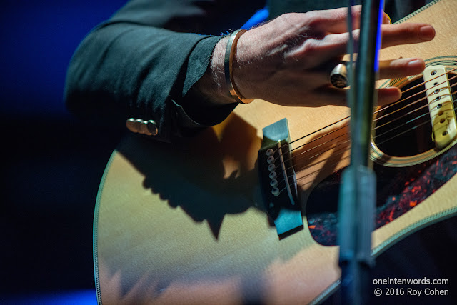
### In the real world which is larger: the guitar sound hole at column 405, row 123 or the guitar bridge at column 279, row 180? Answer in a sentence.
The guitar bridge comes out bigger.

